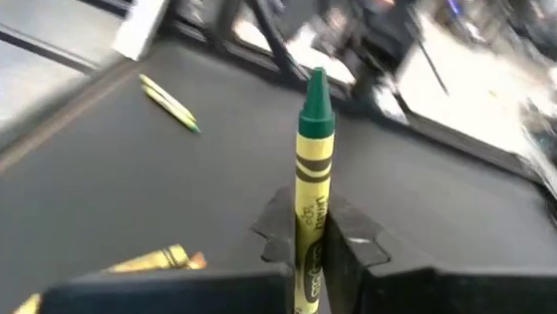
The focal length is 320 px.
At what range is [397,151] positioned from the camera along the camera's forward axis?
0.53 m

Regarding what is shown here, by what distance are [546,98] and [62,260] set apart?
4.89m

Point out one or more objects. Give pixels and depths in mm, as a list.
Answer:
- green-tipped crayon (311, 177): 82 mm

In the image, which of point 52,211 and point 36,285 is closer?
point 36,285

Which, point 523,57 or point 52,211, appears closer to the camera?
point 52,211

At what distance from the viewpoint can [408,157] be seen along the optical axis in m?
0.53

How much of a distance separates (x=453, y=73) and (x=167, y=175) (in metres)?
3.96

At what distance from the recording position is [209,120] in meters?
0.43

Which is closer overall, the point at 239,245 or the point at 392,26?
the point at 239,245

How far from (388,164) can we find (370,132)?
79mm

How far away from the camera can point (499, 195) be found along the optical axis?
0.54 meters

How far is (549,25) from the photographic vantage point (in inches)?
159.37

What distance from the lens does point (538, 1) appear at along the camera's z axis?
4.07 meters

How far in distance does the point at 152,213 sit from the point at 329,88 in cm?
38.1

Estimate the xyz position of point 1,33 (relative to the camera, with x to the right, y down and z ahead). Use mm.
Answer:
(-1406, -627, 1594)

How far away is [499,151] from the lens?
2.014 feet

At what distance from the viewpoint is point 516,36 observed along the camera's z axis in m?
4.26

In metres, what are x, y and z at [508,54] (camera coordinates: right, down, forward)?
(3.114, -1.389, 4.350)
